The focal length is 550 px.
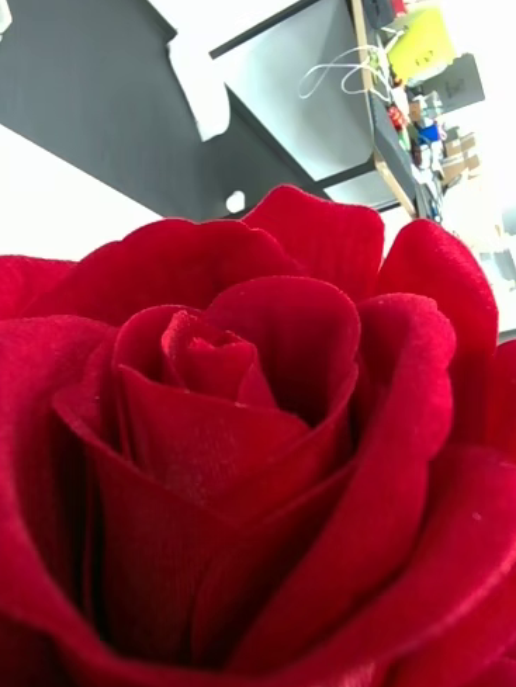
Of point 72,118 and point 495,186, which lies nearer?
point 72,118

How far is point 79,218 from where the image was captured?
49.8 centimetres

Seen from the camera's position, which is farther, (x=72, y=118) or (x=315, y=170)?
(x=315, y=170)

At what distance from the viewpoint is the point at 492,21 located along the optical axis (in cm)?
217.8

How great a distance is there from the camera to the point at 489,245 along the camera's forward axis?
2866 mm

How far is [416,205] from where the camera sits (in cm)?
210.3

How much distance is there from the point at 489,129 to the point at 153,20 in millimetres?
1676

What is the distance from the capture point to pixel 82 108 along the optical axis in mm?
1666

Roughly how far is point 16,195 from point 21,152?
0.043 metres

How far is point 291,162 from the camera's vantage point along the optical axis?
120.33 inches

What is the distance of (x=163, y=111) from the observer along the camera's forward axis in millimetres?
2051

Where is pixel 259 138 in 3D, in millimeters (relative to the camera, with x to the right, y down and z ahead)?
(6, -998, 2733)

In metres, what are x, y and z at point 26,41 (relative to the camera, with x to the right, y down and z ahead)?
(-0.629, -0.820, 1.519)

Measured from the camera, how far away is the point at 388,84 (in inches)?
79.14

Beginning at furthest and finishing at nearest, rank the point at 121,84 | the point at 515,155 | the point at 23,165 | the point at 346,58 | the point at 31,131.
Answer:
the point at 515,155 > the point at 346,58 > the point at 121,84 > the point at 31,131 > the point at 23,165

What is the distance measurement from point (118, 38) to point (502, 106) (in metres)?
1.762

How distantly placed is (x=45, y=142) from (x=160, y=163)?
0.521 metres

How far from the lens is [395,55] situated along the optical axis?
84.89 inches

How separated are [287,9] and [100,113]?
873 mm

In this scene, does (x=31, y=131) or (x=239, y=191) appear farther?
(x=239, y=191)

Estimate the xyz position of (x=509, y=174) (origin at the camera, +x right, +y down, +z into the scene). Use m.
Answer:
(1.400, -0.938, 3.110)

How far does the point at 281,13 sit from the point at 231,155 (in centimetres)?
56.9

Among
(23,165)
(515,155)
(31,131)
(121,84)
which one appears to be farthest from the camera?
(515,155)
